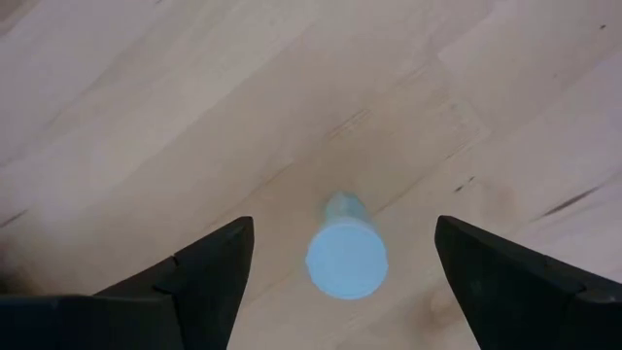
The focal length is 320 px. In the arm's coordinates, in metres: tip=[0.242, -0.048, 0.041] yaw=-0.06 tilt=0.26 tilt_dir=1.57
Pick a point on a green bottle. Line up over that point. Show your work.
Green bottle: at (347, 255)
Where the gripper would land: (342, 232)
Gap right in the image ≈ 0.000 m
Gap up in the image ≈ -0.005 m
Image right, in the arm's axes = (cos(yaw), sin(yaw)) = (cos(-0.06), sin(-0.06)) = (0.998, -0.060)
Image up, in the arm's axes = (-sin(yaw), cos(yaw)) = (0.060, 0.998)
Move = gap right × image right + gap up × image up = 0.000 × (0.998, -0.060) + (-0.005) × (0.060, 0.998) = (0.000, -0.005) m
Target = tip + move = (0.242, -0.048) + (0.000, -0.005) = (0.242, -0.053) m
Distance to move = √(0.000² + (-0.005)²) = 0.005 m
Already lined up (within 0.02 m)? 0.005 < 0.02, so yes
